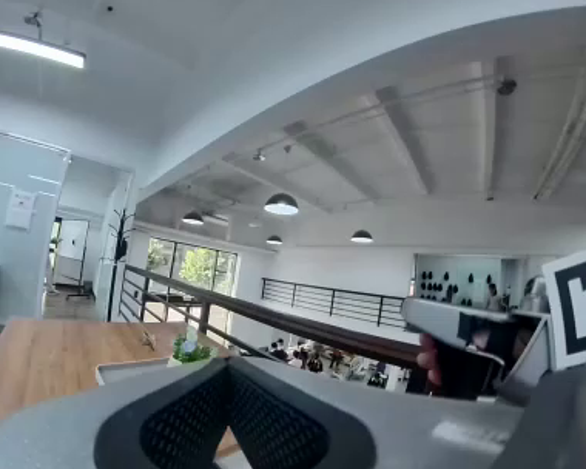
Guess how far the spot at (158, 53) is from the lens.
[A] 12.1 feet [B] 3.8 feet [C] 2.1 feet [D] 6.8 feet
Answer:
D
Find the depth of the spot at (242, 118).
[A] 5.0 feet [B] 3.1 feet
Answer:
A
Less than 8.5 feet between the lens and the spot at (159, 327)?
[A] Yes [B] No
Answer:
A
